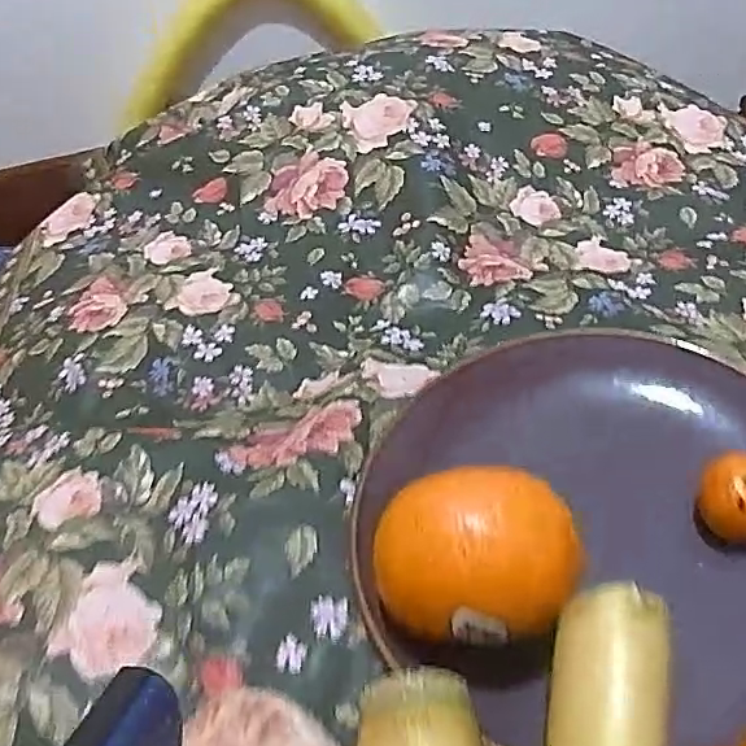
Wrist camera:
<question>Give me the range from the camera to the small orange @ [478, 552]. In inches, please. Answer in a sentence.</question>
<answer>Relative to the camera, the small orange @ [478, 552] sits at a depth of 9.1 in.</answer>
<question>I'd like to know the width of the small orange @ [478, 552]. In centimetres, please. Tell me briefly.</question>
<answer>The small orange @ [478, 552] is approximately 6.5 cm in width.</answer>
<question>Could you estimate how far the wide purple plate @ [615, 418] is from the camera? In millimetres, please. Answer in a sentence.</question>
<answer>The range from the camera to the wide purple plate @ [615, 418] is 333 mm.</answer>
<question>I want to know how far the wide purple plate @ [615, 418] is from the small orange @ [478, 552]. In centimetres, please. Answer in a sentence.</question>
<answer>The small orange @ [478, 552] lies at a distance from the wide purple plate @ [615, 418] of about 12.5 cm.</answer>
